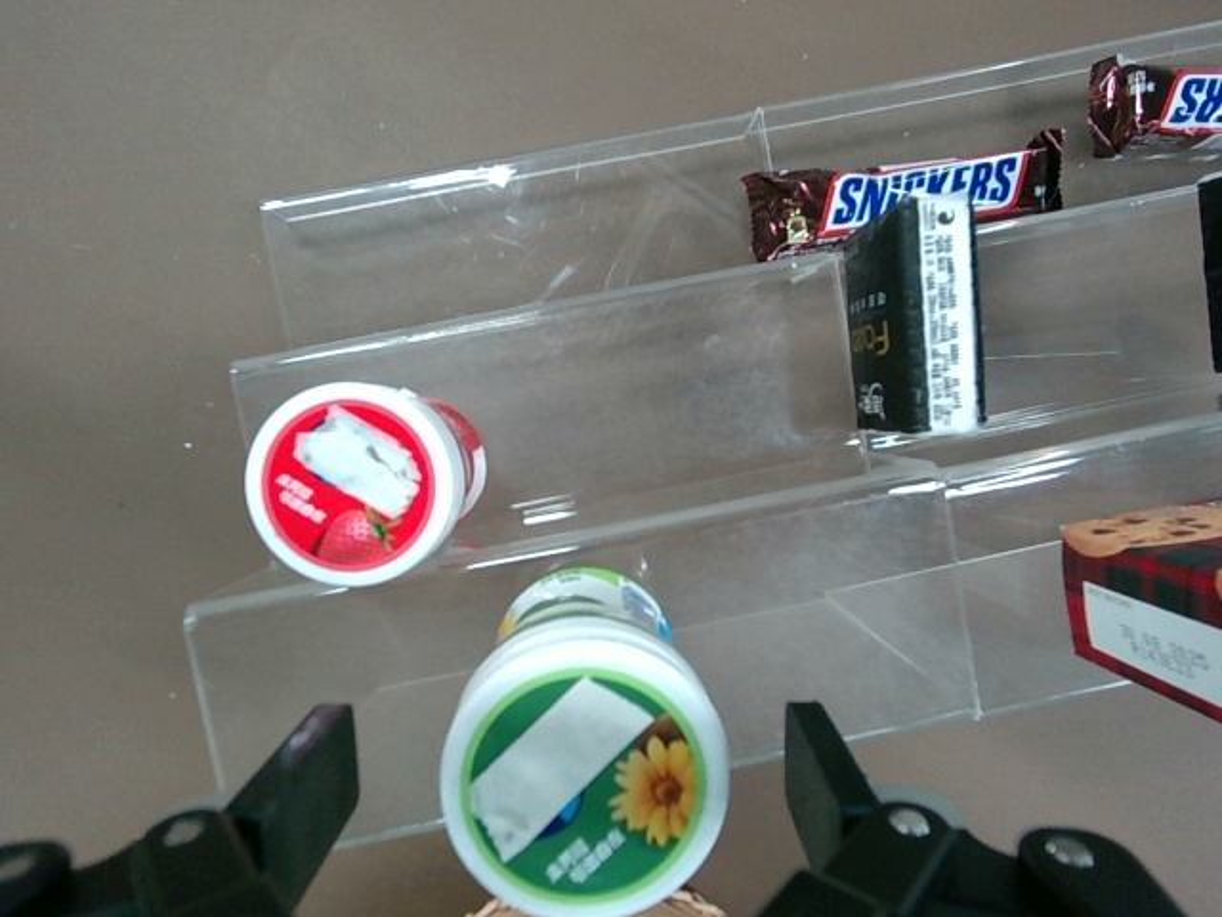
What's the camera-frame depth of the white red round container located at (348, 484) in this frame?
approx. 0.192 m
